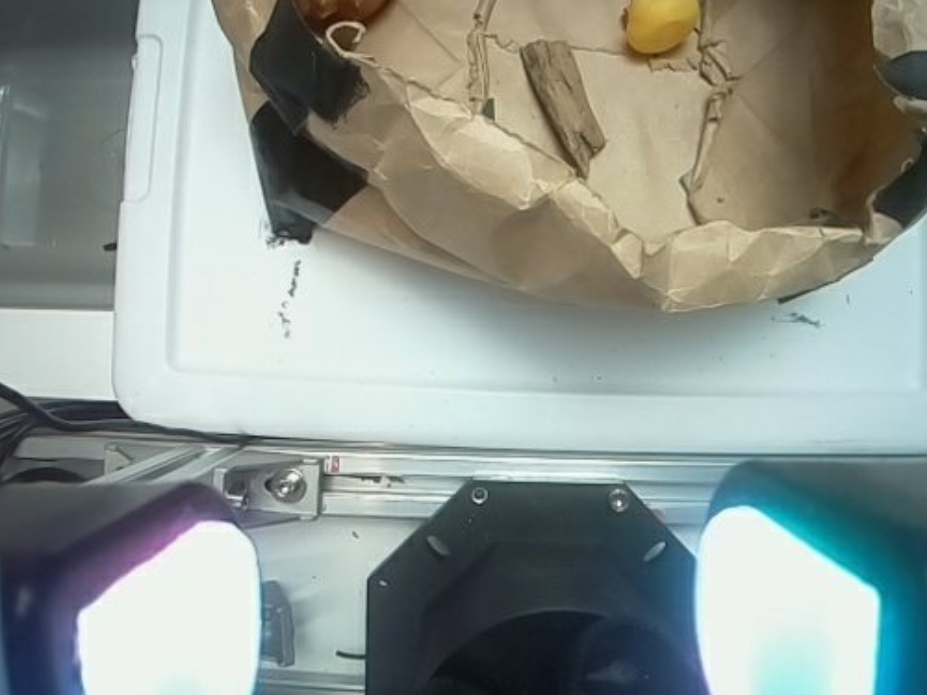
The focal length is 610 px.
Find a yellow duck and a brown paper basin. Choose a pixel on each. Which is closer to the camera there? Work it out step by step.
Yellow duck: at (662, 21), depth ~ 26.4 cm
Brown paper basin: at (673, 267), depth ~ 16.8 cm
Depths: 16.8 < 26.4
Closer to the camera: brown paper basin
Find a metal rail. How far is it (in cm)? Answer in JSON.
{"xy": [323, 479], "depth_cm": 28.1}
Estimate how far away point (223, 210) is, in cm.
28.8
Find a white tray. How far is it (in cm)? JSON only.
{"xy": [507, 360], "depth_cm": 27.9}
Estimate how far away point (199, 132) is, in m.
0.290
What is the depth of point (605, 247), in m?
0.163
